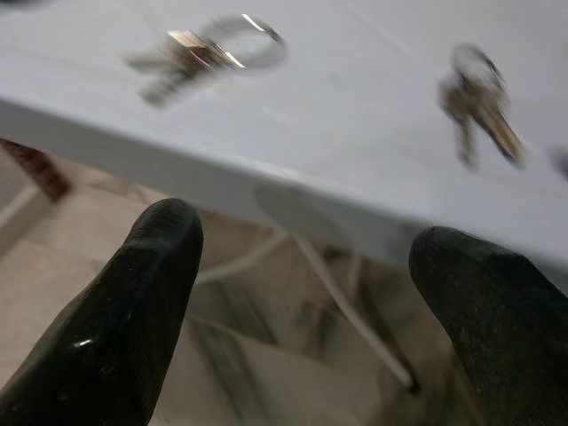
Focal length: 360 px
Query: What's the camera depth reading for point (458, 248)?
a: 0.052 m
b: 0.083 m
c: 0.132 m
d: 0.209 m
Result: b: 0.083 m
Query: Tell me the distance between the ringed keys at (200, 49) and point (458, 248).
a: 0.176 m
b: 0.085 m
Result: a: 0.176 m
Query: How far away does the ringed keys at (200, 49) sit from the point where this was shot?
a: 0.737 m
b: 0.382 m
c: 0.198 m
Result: c: 0.198 m
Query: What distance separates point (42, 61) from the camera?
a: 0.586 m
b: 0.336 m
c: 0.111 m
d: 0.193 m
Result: d: 0.193 m
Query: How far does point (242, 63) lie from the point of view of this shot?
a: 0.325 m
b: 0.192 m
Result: b: 0.192 m
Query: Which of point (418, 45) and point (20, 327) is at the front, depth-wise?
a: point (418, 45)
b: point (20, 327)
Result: a: point (418, 45)
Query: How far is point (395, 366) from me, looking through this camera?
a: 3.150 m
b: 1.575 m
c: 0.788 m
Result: c: 0.788 m
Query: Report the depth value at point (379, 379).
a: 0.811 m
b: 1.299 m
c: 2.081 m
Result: a: 0.811 m
